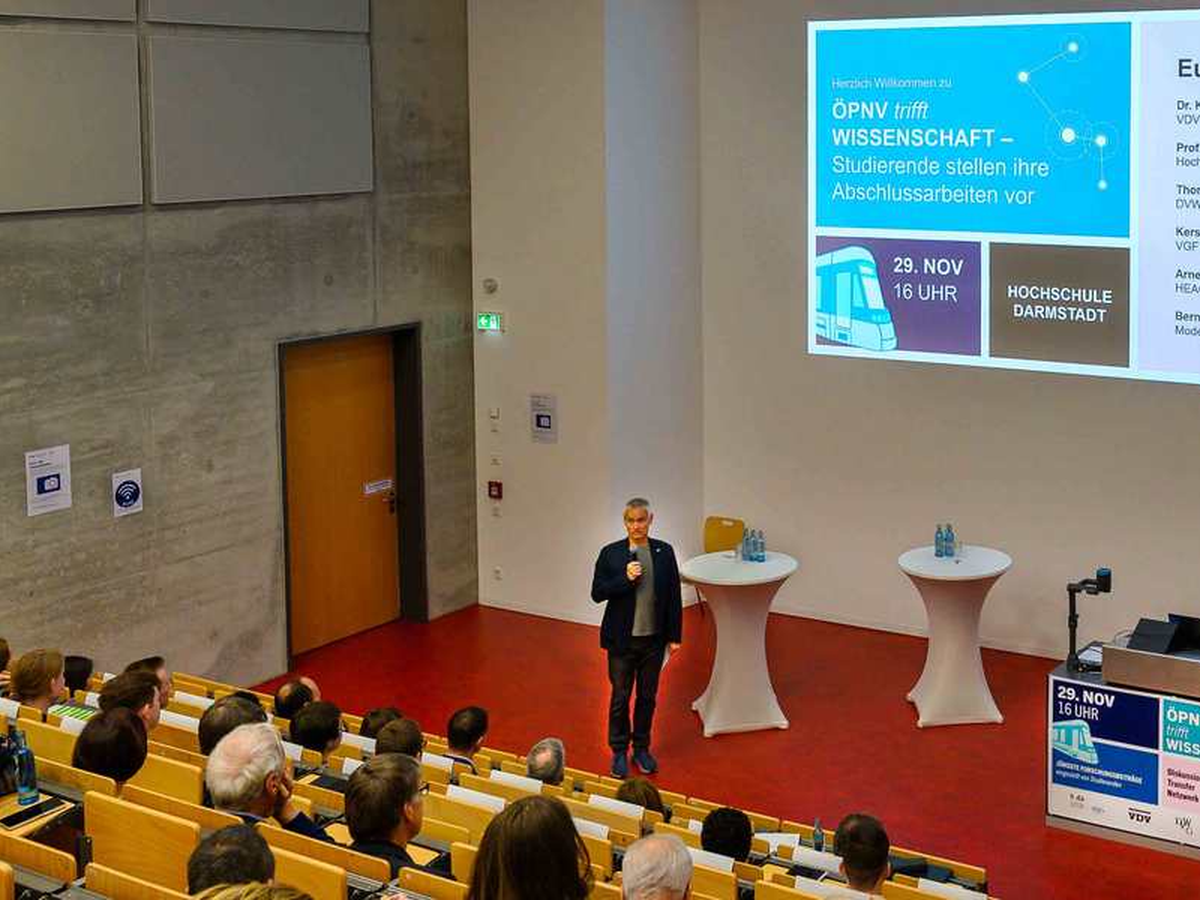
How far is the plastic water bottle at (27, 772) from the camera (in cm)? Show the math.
Endpoints: (19, 730), (29, 805)
Real span ≈ 24.3 cm
Span in pixels = √((29 − 19)² + (805 − 730)²) = 76 px
Focal length ≈ 1540 px
Depth = focal length × real span ÷ span in pixels = 1540 × 24.3 ÷ 76 = 492.4 cm
